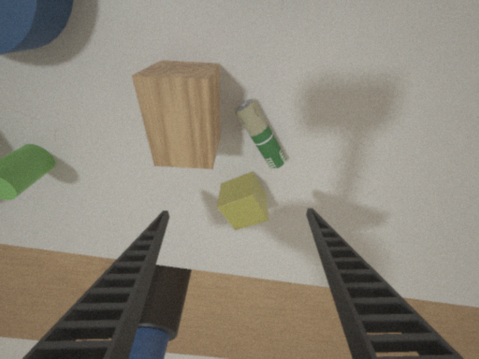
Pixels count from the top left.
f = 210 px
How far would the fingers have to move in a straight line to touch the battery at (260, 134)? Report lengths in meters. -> 0.055 m
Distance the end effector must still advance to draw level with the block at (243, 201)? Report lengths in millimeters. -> 9 mm
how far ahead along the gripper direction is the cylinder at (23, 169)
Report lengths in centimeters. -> 2.3 cm
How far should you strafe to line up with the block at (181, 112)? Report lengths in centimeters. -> left by 2.7 cm
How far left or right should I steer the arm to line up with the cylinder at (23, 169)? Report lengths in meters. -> left by 0.150 m
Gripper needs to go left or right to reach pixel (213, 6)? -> left
